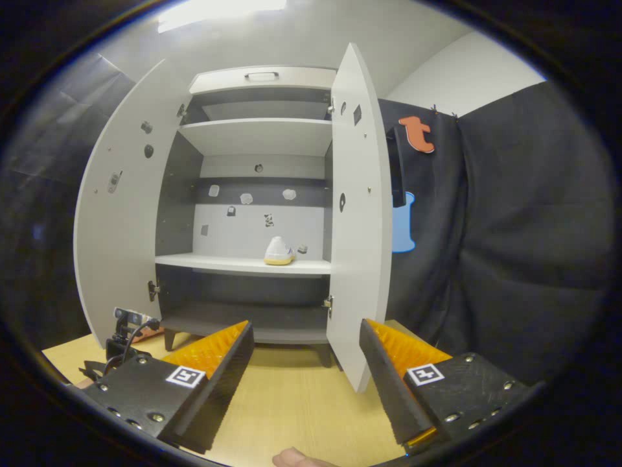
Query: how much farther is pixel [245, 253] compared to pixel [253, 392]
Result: 42.5 centimeters
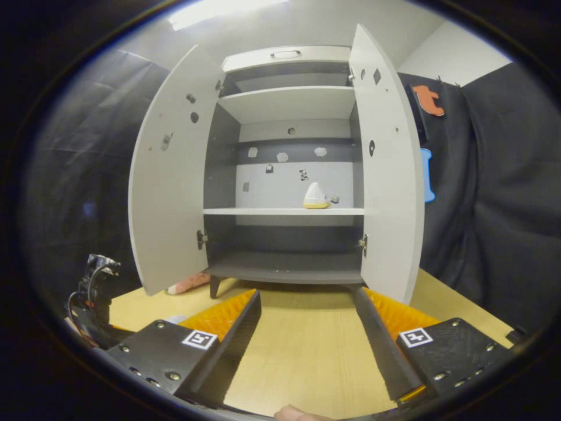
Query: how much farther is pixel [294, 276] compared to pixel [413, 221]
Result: 25.5 centimeters
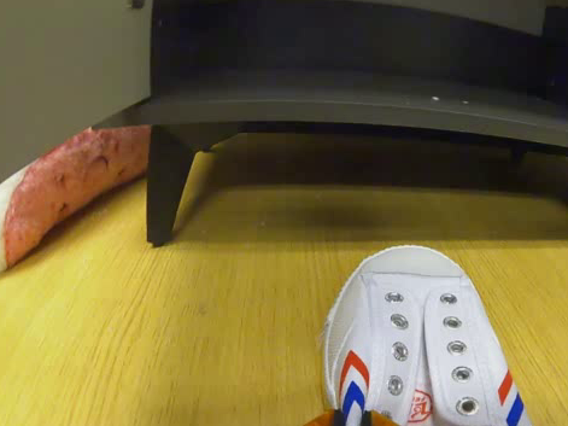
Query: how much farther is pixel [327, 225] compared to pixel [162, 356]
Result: 12.6 centimeters
